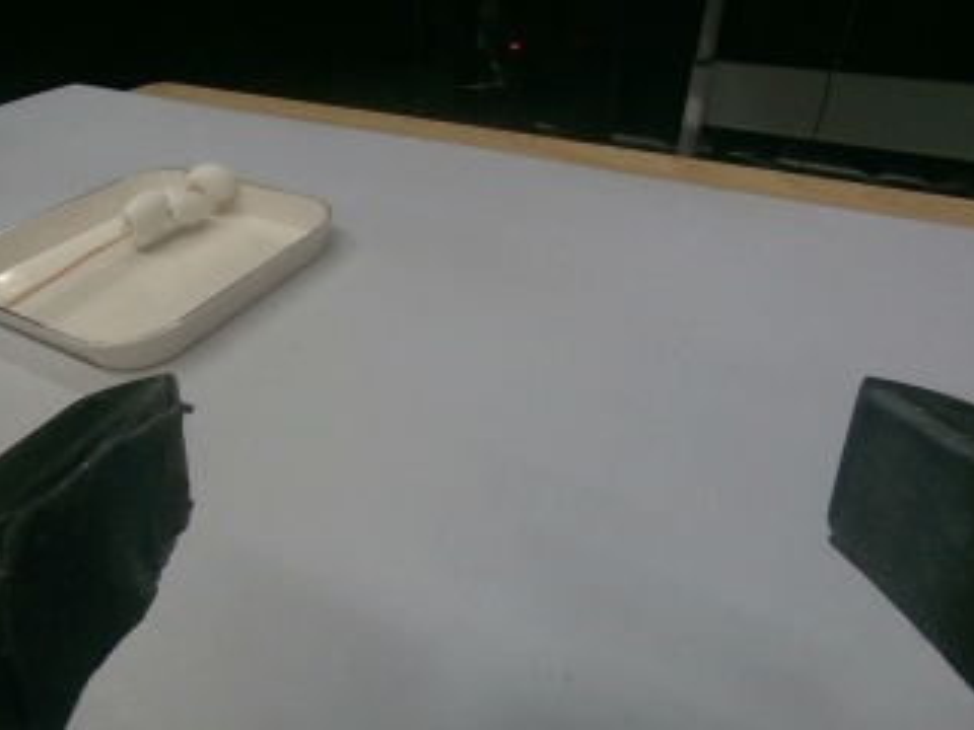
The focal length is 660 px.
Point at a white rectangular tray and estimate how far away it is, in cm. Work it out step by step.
Position in the image: (138, 302)
Endpoints: (10, 325), (310, 198)
Size in the image = sqrt((310 - 10)**2 + (325 - 198)**2) = 326 px
True size ~ 15.6 cm
Depth = focal length * true size / size in the image = 660 * 15.6 / 326 = 31.6 cm
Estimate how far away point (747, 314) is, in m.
0.29
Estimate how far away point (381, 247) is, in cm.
35.1
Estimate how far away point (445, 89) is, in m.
1.69
